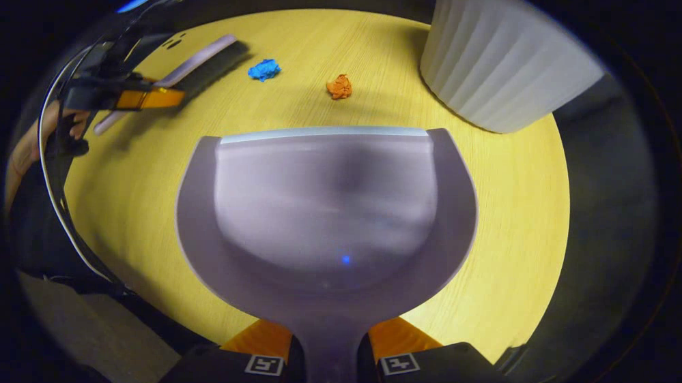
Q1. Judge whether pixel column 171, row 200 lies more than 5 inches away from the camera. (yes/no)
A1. Yes.

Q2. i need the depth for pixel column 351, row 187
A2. 6.7 inches.

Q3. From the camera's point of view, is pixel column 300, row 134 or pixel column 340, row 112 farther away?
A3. Pixel column 340, row 112.

